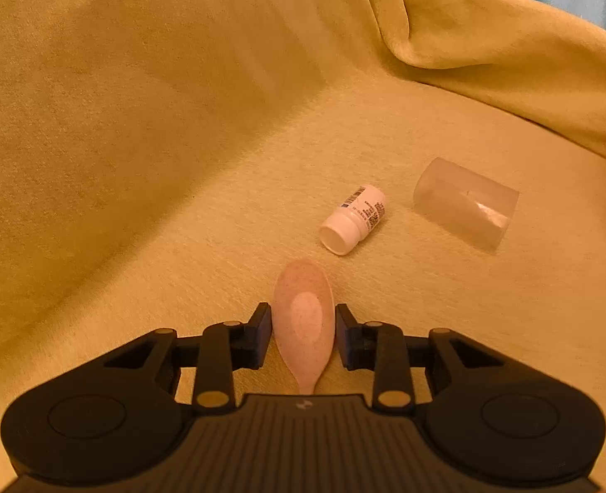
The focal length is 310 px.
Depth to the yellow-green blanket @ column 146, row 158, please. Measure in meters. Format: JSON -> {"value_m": 0.201}
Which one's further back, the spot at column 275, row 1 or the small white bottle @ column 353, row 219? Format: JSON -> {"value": "spot at column 275, row 1"}
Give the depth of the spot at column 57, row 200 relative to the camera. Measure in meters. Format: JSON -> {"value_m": 0.152}
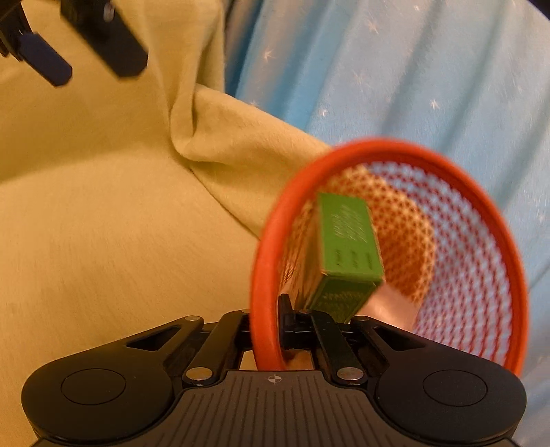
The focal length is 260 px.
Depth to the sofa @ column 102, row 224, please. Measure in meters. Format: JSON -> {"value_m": 0.327}
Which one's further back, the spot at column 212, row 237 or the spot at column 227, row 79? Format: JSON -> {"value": "spot at column 227, row 79"}
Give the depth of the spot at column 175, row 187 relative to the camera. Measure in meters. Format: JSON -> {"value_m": 0.430}
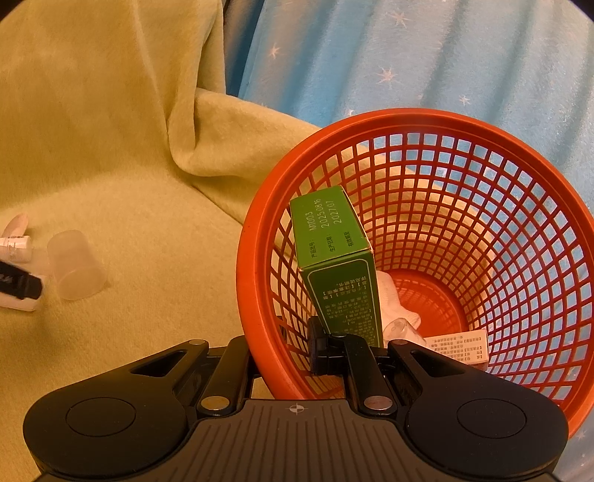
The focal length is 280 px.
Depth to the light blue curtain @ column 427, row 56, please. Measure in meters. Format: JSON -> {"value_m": 0.317}
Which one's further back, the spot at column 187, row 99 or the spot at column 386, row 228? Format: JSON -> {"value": "spot at column 187, row 99"}
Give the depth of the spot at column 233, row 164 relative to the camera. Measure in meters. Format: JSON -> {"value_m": 0.320}
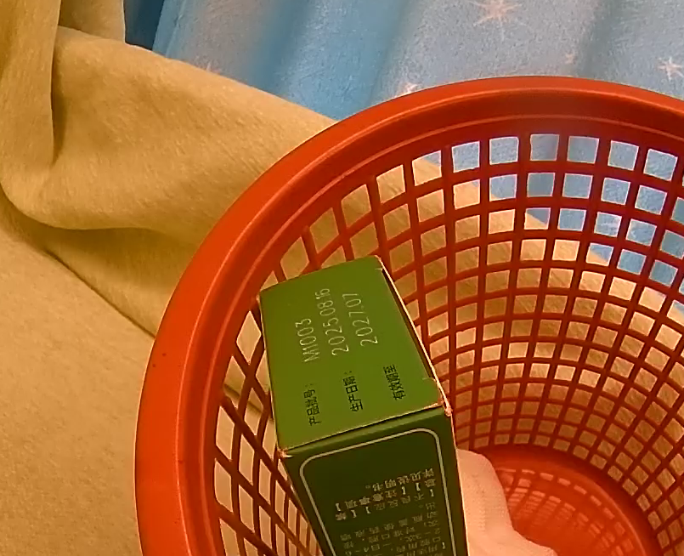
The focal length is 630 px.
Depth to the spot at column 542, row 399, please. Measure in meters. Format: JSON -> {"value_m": 0.244}
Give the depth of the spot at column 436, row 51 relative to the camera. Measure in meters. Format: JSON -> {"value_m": 0.416}
